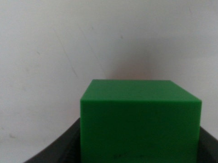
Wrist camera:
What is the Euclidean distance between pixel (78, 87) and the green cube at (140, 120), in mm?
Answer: About 120 millimetres
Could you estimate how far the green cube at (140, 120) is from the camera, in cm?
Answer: About 9.3 centimetres
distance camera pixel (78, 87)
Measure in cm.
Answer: About 20.4 centimetres
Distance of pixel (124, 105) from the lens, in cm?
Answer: About 9.3 centimetres
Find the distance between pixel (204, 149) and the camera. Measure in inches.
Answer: About 3.4 inches
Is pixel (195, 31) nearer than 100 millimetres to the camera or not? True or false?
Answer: False
